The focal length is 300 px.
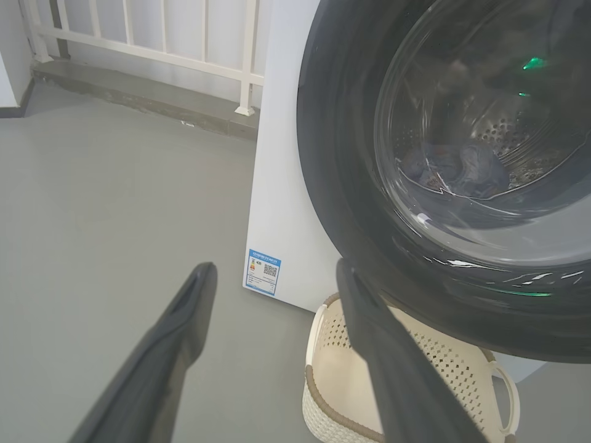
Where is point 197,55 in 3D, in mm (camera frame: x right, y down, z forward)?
(-342, -585, 1018)

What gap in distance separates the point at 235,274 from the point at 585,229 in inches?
23.64

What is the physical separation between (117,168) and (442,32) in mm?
898

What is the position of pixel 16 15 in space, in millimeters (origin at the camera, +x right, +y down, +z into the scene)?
(-971, -720, 934)

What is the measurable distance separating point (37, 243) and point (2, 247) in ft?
0.22

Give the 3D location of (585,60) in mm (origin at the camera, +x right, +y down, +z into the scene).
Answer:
(307, -171, 306)

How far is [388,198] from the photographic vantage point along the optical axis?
1.389ft

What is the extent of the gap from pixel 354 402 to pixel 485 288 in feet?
0.92

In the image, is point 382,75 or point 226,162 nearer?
point 382,75

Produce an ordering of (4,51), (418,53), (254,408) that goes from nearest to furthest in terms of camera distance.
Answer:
(418,53), (254,408), (4,51)

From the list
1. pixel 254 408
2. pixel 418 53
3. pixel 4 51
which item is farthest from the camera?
pixel 4 51

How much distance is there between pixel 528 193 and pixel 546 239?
7.0 centimetres

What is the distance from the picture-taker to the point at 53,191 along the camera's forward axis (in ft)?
2.54

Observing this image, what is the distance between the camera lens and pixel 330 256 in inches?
20.36

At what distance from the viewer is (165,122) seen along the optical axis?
113.8 cm

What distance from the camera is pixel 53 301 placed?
0.54 m

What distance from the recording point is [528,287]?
417 millimetres

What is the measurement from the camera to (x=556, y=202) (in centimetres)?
38.7

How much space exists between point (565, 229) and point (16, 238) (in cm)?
102.1

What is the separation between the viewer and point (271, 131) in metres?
0.42

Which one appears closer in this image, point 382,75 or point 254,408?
point 382,75

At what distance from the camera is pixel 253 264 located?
587 millimetres

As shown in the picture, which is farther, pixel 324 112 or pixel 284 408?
pixel 284 408
